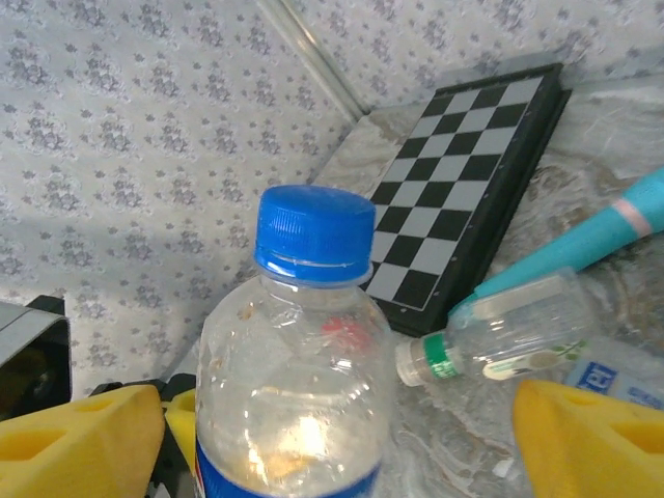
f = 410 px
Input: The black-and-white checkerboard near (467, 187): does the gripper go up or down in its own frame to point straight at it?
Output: down
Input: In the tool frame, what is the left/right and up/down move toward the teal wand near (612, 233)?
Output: 8.8 in to the right / 2.1 in down
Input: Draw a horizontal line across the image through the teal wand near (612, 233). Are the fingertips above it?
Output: no
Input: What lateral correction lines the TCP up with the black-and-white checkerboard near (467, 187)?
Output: 5.8 in to the right
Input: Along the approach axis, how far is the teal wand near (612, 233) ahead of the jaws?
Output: about 8.9 in
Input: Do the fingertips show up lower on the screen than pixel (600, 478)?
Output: no
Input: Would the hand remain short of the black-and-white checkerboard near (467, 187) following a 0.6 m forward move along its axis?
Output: no
